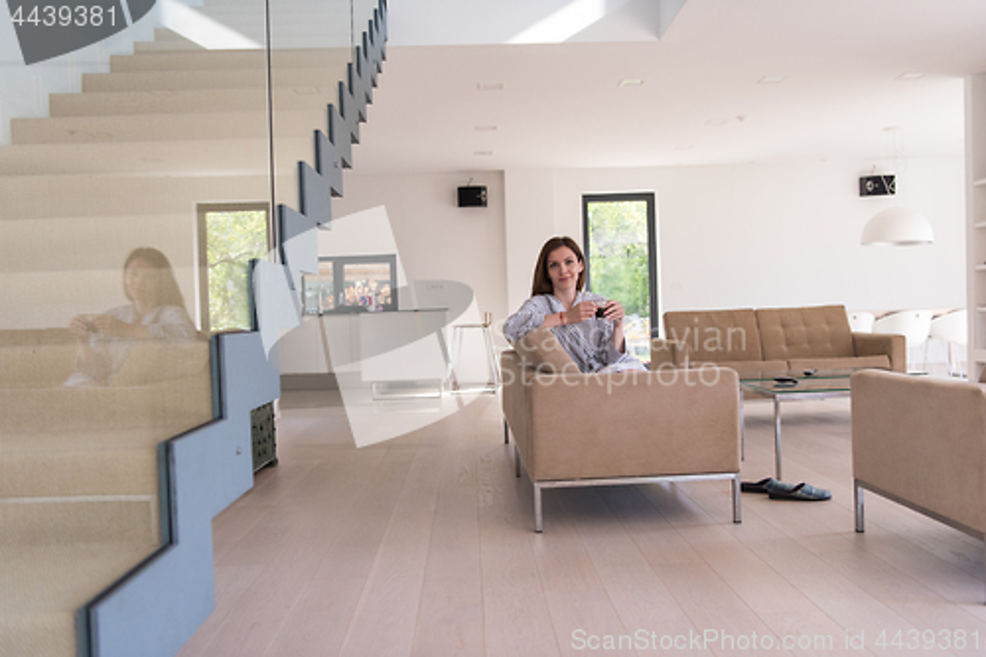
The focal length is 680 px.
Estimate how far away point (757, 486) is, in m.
3.262
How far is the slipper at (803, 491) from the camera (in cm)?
308.8
